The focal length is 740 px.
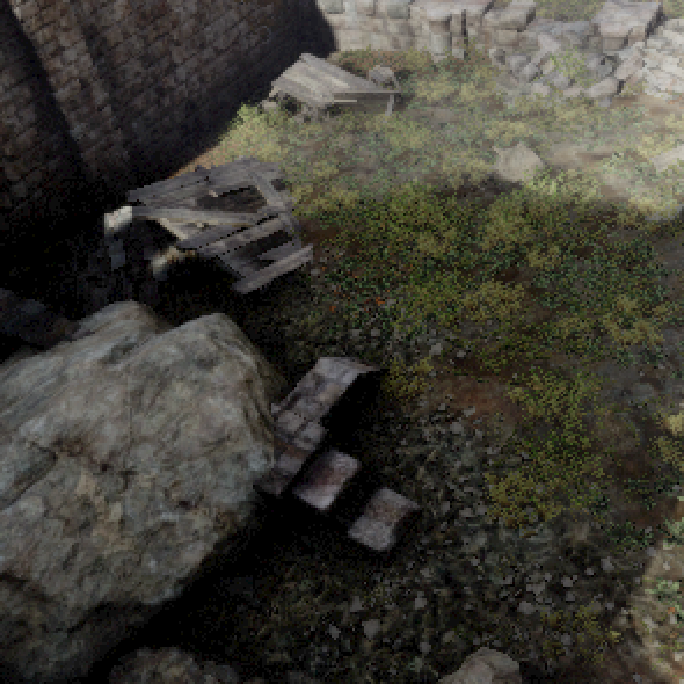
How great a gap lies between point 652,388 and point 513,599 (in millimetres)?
3900

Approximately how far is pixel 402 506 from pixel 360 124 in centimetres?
1175

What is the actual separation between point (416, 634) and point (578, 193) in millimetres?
9356

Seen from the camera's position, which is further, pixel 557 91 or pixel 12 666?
pixel 557 91

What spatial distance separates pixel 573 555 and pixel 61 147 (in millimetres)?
14040

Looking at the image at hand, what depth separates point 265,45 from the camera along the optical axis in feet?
71.5

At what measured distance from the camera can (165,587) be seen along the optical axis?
980cm

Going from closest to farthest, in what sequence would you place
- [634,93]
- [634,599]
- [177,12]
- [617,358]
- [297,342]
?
[634,599], [617,358], [297,342], [634,93], [177,12]

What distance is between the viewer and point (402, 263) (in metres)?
14.5

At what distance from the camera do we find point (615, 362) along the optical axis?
11.8 metres

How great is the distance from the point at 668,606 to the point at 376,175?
10.9 metres

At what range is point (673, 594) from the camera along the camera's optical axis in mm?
9134

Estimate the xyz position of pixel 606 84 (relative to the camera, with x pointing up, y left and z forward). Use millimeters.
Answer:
(5971, -5978, 17164)

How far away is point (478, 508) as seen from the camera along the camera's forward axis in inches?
409

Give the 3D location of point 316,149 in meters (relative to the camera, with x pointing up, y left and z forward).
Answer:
(4.96, 0.71, 18.55)

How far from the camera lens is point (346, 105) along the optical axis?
19.8m

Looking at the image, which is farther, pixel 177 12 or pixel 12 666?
pixel 177 12

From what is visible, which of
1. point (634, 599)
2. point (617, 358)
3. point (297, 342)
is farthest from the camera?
point (297, 342)

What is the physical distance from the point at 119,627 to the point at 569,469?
630 centimetres

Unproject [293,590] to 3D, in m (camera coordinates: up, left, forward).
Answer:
(-3.22, 0.70, 10.08)

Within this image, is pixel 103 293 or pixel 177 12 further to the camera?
pixel 177 12

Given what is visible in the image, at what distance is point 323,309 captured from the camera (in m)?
14.0

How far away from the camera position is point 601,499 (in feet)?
33.3
